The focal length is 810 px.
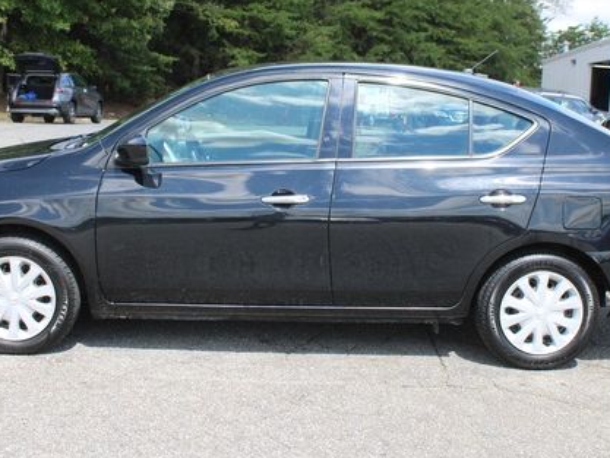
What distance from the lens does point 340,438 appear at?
141 inches

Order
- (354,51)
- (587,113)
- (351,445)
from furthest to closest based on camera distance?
(354,51)
(587,113)
(351,445)

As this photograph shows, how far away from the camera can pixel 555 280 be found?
442 centimetres

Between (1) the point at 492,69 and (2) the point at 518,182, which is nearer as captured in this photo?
(2) the point at 518,182

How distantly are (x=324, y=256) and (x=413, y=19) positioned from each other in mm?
51055

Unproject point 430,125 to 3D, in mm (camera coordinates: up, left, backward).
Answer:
(578, -701, -4473)

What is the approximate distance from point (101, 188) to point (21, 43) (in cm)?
2963

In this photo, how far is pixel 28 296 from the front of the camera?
442 cm

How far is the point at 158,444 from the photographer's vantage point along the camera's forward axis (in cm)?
346

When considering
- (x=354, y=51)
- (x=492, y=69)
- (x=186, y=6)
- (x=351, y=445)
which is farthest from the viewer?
(x=492, y=69)

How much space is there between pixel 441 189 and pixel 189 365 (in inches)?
65.1

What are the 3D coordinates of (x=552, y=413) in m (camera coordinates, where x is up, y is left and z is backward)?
(-0.88, -1.18, -3.93)

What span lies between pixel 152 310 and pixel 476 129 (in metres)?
2.05

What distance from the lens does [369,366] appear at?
4.46 m

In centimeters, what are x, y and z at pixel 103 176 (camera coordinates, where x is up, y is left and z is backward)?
(29, 110, -437)

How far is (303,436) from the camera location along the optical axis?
359 cm

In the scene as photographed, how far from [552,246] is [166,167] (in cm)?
216

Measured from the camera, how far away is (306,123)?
4.46 metres

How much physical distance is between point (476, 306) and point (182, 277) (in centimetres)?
162

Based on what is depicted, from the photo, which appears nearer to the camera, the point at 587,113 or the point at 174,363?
the point at 174,363

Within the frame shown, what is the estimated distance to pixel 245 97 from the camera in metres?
4.49

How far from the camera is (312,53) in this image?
45.2m

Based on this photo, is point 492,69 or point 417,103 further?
point 492,69
